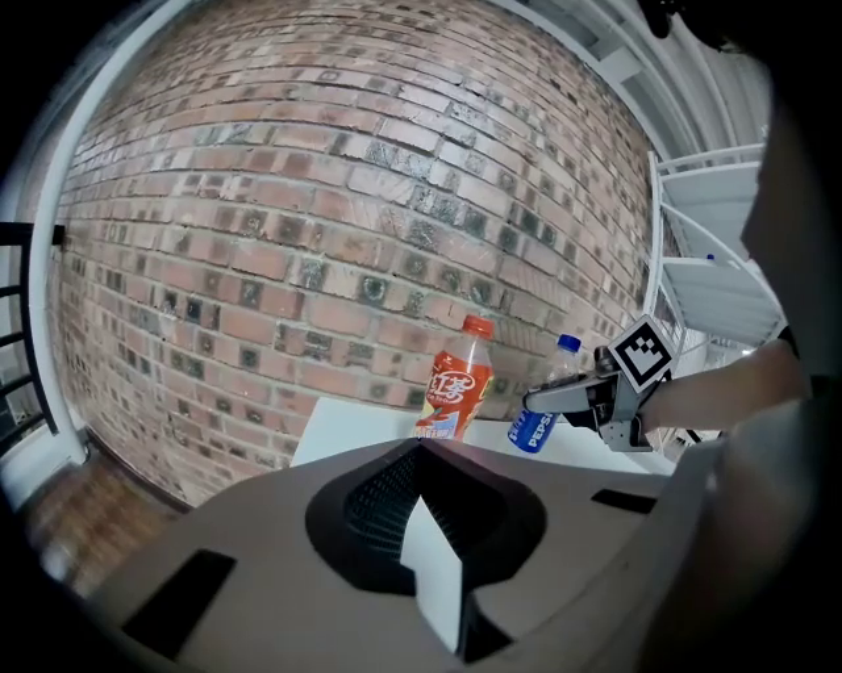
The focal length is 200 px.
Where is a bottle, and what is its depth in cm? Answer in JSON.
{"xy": [461, 379], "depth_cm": 18.4}
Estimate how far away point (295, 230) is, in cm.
28.3
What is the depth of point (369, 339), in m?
0.349
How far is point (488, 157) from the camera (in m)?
0.318
